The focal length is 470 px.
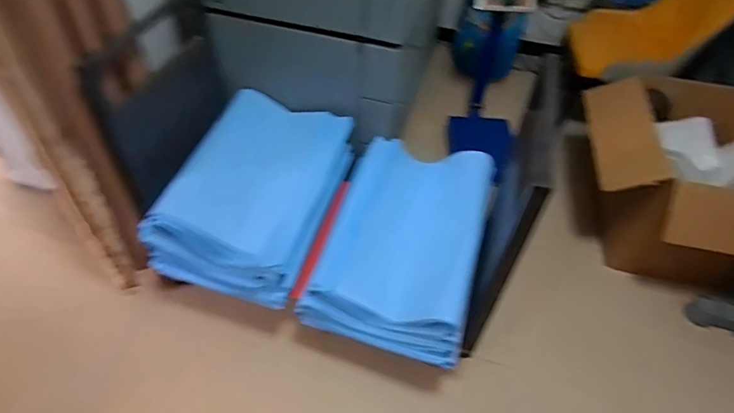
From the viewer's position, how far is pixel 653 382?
6.908 feet

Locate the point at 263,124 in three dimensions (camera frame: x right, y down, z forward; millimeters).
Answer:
(-385, -304, 1694)

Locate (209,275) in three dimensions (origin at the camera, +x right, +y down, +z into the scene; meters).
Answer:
(-0.490, 0.211, 1.437)

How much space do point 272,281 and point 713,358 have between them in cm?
178.3

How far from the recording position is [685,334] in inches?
79.95

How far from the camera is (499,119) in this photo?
240.9 cm

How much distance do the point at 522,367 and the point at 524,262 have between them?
50.6 cm

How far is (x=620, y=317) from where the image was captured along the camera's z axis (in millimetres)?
2154

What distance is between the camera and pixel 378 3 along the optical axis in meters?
1.36

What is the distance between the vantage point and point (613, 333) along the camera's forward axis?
85.47 inches

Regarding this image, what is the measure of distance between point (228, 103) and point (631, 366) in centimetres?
201.2

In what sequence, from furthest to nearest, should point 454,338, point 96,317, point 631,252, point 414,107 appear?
point 414,107, point 631,252, point 96,317, point 454,338

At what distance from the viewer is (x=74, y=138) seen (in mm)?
1257

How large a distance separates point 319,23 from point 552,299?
1673 millimetres

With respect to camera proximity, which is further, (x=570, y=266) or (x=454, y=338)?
(x=570, y=266)

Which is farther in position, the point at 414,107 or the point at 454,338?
the point at 414,107

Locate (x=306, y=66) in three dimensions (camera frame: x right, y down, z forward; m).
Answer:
(-0.204, -0.472, 1.536)

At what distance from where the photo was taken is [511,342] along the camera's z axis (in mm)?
2440

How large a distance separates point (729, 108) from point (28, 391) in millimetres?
2896

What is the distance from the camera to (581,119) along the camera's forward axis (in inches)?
86.08

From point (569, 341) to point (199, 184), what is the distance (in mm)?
1817

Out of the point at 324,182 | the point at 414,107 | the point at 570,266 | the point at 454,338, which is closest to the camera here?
the point at 454,338

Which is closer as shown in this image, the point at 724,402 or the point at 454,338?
the point at 454,338
